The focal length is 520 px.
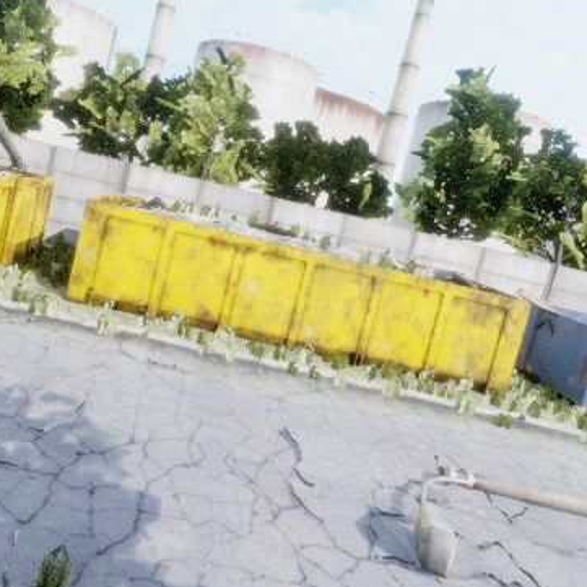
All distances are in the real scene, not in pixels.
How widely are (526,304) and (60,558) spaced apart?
12.7 meters

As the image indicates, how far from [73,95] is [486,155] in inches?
741

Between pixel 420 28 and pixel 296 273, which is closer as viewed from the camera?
pixel 296 273

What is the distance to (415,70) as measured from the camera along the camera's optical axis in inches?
1923

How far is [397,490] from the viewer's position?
331 inches

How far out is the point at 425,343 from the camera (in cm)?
1441

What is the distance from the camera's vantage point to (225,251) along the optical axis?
1306cm

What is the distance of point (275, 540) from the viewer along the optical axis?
6.36 m

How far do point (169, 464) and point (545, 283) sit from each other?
19.6 meters

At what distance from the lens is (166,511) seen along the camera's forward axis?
20.4 feet

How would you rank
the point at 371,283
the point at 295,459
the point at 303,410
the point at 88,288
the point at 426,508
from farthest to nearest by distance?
the point at 371,283 > the point at 88,288 > the point at 303,410 > the point at 295,459 > the point at 426,508

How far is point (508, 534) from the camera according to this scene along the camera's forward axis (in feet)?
26.8

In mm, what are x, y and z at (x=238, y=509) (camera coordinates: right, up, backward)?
(-720, -2557, -6685)

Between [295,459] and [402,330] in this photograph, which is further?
[402,330]

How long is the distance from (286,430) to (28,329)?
18.2ft

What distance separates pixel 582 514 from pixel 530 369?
30.0ft

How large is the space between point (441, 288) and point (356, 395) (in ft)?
13.1

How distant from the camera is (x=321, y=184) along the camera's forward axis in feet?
87.6

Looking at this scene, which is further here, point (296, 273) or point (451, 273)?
point (451, 273)

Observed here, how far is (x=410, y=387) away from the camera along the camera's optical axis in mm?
13687

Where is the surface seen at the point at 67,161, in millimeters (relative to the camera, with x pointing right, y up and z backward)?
(-8660, 5041, -18473)

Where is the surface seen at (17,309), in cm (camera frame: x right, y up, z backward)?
(-617, -35, -1104)

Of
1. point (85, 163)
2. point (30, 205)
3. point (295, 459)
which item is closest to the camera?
point (295, 459)
